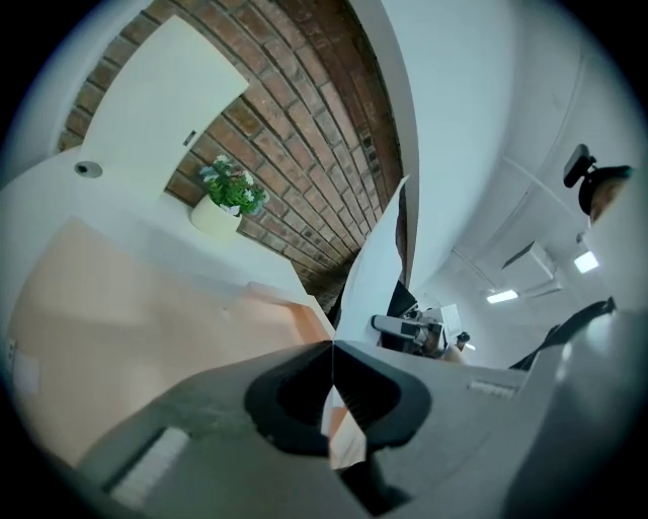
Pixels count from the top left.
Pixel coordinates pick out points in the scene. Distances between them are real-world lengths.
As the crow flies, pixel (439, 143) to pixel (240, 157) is 72 cm.
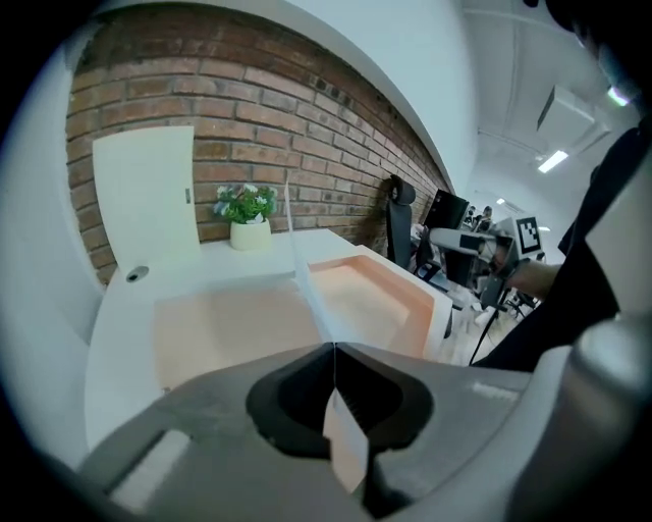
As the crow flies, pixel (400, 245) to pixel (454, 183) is 188 cm.
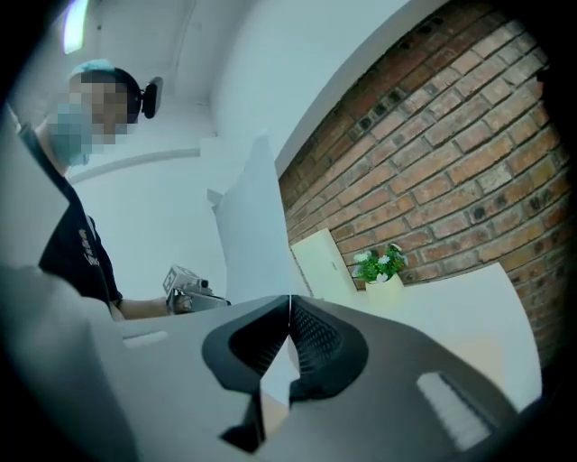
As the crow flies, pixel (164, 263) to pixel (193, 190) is 56 cm.
